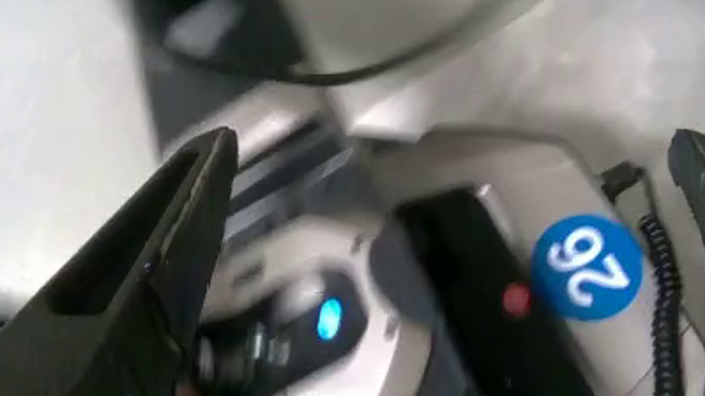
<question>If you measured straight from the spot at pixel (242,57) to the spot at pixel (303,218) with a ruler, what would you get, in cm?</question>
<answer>15</answer>
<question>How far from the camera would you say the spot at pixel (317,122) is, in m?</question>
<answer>0.42</answer>
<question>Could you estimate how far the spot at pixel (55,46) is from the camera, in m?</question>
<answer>0.69</answer>
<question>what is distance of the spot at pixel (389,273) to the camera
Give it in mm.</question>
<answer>350</answer>
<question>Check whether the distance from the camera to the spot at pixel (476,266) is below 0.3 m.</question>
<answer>Nope</answer>
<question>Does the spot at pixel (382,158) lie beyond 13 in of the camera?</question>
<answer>Yep</answer>
